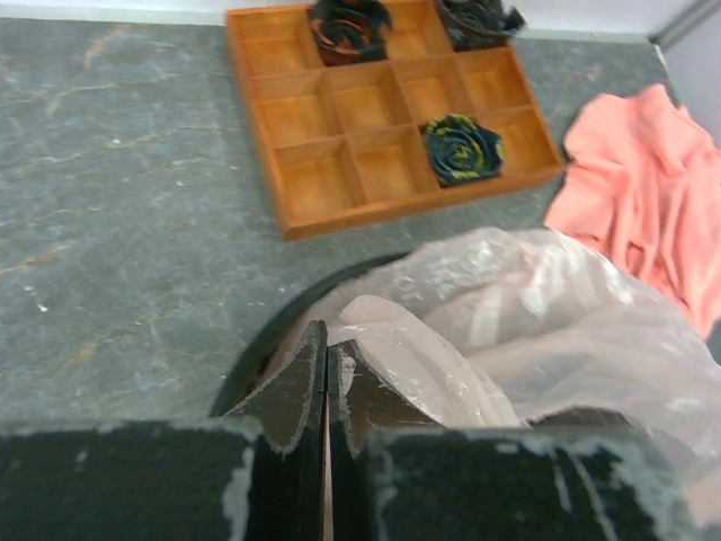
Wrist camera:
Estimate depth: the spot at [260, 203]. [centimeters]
Depth: 52.2 cm.
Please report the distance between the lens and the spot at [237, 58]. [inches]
Depth: 20.5 in.
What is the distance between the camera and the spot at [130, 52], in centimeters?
The camera is 52.6 cm from the spot at [130, 52].
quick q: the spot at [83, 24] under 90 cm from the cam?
Yes
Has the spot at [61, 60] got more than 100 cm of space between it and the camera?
No
